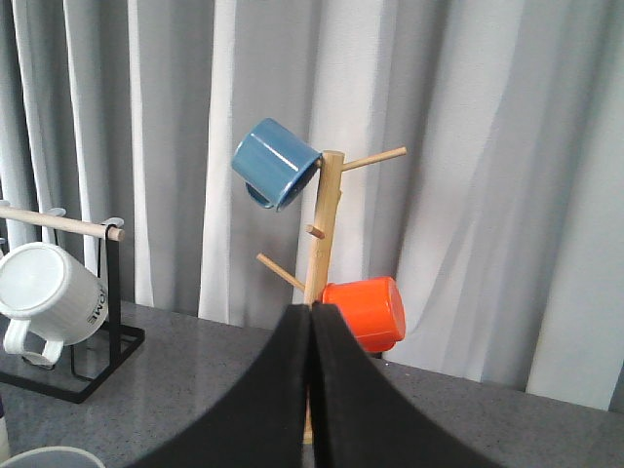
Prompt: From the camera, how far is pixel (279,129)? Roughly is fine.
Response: 19 in

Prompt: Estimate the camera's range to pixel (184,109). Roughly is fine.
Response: 25 in

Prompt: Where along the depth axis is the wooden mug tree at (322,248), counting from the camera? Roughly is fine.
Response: 19 in

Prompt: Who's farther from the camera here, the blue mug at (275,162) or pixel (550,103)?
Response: pixel (550,103)

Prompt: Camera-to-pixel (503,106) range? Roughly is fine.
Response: 20 in

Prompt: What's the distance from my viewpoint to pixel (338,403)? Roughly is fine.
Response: 3 in

